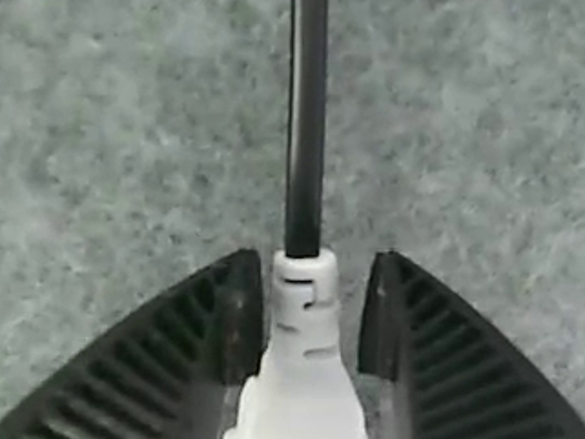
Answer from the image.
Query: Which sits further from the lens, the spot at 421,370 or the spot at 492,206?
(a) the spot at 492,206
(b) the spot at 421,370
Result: a
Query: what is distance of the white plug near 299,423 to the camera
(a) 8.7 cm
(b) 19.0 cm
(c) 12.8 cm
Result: c
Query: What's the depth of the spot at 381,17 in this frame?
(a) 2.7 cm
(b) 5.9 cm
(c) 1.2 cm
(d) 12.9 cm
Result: d
